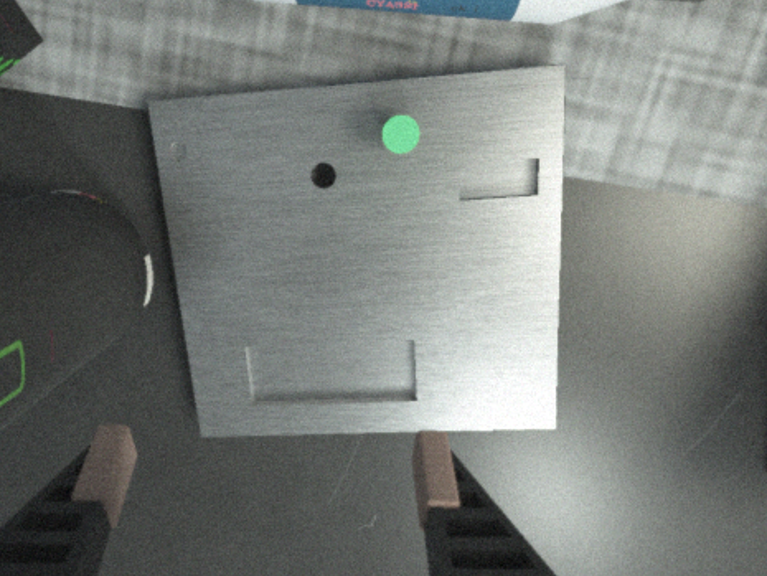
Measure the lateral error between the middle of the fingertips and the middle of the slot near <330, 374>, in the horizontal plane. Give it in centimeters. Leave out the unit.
3.3
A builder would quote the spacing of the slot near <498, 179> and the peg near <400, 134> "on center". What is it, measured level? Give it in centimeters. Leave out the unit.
4.0
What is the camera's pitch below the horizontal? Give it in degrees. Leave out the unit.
75
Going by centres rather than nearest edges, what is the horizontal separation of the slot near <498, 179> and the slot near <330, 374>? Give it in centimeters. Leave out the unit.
10.1
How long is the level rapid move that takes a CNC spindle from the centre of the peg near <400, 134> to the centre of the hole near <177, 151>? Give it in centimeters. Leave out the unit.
8.4
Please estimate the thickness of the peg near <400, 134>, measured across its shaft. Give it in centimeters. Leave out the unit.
1.2
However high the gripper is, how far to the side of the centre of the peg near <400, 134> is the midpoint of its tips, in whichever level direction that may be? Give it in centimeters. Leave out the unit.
6.8
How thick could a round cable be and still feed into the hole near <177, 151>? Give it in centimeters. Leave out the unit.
0.7
